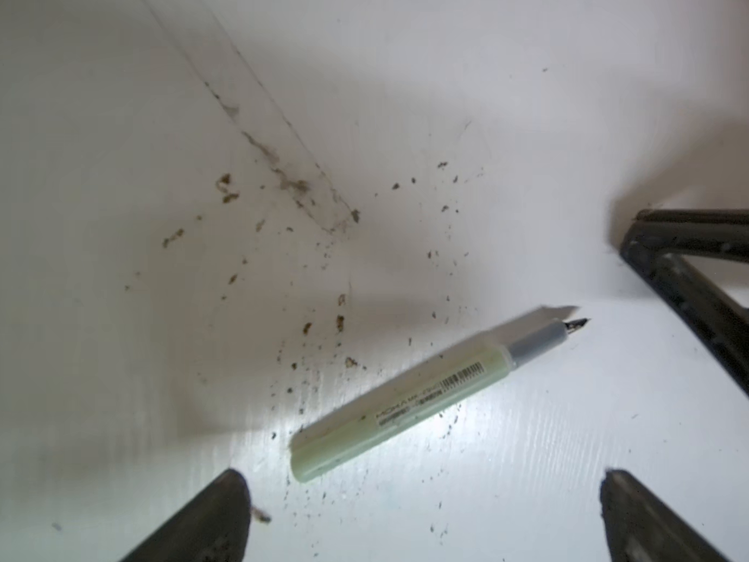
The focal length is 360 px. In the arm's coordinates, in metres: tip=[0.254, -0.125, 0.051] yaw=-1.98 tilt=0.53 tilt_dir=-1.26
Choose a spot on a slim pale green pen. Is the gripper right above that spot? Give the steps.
Slim pale green pen: pixel (477, 370)
Where the gripper would land: (384, 422)
Gap right in the image ≈ 0.035 m
Gap up in the image ≈ 0.014 m
Image right, in the arm's axes = (cos(yaw), sin(yaw)) = (cos(-1.98), sin(-1.98)) = (-0.398, -0.917)
Image up, in the arm's axes = (-sin(yaw), cos(yaw)) = (0.917, -0.398)
Move = gap right · image right + gap up · image up = 0.035 · (-0.398, -0.917) + 0.014 · (0.917, -0.398) = (-0.001, -0.038) m
Target = tip + move = (0.254, -0.125) + (-0.001, -0.038) = (0.253, -0.163) m
Distance to move = √((-0.001)² + (-0.038)²) = 0.038 m
Lined up (within 0.02 m)? 0.038 ≥ 0.02, so no
